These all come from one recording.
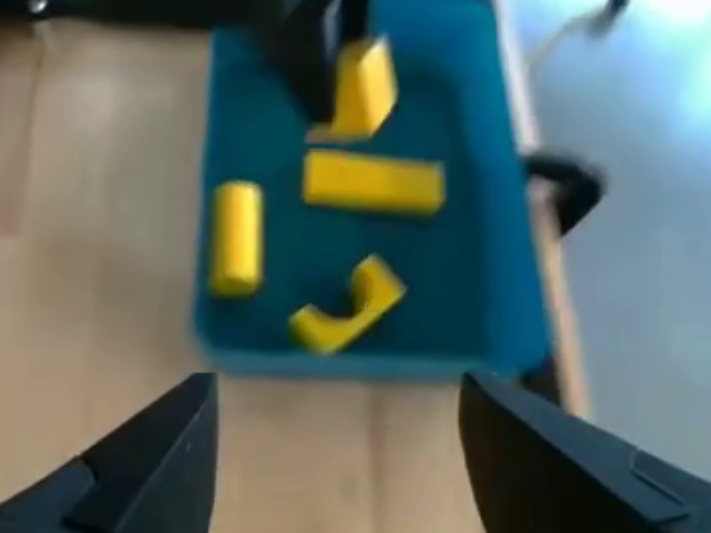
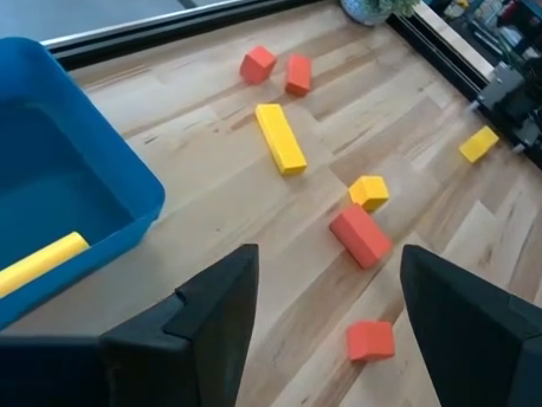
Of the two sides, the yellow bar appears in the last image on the left.
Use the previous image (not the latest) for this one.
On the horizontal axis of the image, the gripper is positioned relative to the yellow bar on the right.
